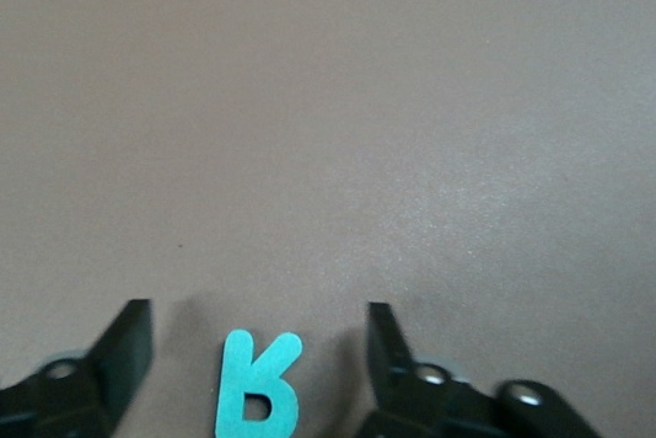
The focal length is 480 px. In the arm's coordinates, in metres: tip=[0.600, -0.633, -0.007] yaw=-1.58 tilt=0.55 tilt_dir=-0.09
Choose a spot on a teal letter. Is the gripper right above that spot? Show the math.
Teal letter: at (245, 377)
Going straight down, the gripper lands at: (258, 334)
Offset right in the image ≈ -0.004 m
Offset up in the image ≈ -0.013 m
Image right, in the arm's axes = (cos(yaw), sin(yaw)) = (cos(-1.58), sin(-1.58)) = (-0.009, -1.000)
Image up, in the arm's axes = (-sin(yaw), cos(yaw)) = (1.000, -0.009)
Move = offset right · image right + offset up · image up = -0.004 · (-0.009, -1.000) + (-0.013) · (1.000, -0.009) = (-0.013, 0.004) m
Target = tip + move = (0.600, -0.633) + (-0.013, 0.004) = (0.587, -0.629) m
Distance to move = √((-0.013)² + 0.004²) = 0.014 m
Lined up (within 0.02 m)? 0.014 < 0.02, so yes
